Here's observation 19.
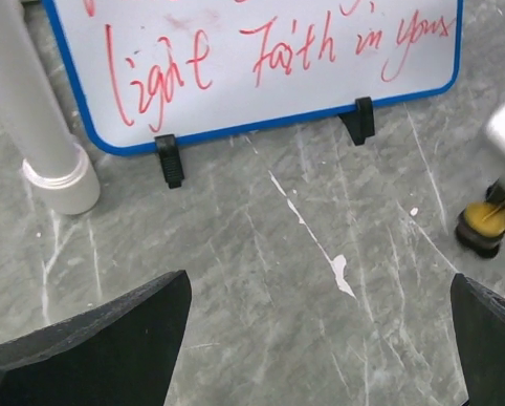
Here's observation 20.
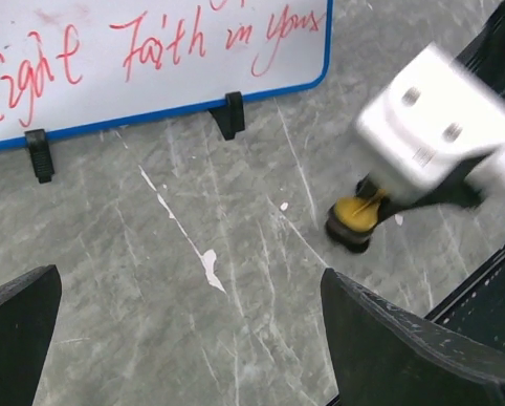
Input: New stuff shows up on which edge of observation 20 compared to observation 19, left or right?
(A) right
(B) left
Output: A
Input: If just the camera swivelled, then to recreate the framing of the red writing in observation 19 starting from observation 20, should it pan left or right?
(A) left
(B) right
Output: A
